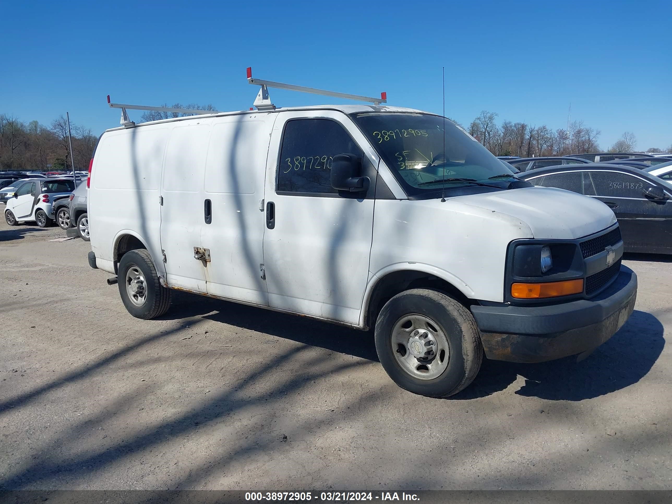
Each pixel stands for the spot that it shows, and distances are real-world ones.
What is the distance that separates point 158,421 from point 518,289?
2674mm

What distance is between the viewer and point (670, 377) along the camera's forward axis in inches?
170

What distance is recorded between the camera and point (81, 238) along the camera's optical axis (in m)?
14.0

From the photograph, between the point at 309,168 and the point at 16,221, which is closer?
the point at 309,168

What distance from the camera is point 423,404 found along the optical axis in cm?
400

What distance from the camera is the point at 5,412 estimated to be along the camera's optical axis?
4086mm

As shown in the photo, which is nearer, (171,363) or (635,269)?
(171,363)

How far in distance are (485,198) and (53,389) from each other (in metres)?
3.81

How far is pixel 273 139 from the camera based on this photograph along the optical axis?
15.8 feet

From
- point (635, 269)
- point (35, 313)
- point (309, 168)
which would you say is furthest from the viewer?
point (635, 269)

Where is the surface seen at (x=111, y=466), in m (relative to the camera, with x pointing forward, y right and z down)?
(3.31, -1.38, 1.32)

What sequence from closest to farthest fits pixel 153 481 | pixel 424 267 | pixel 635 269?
pixel 153 481, pixel 424 267, pixel 635 269

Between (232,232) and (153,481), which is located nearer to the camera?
(153,481)

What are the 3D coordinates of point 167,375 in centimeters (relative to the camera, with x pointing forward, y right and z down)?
(472, -147, 108)

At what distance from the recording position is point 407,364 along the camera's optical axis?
4.07m

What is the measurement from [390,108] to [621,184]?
568 centimetres

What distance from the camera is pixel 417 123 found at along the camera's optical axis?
4.73 meters

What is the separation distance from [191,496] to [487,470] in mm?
1696

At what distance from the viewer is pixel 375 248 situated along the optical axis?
4.09 metres

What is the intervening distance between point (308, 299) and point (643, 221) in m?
6.43

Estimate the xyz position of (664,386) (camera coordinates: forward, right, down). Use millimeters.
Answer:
(4145, 2521, 1033)

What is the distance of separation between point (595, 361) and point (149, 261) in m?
4.60

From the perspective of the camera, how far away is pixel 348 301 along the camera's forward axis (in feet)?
14.2
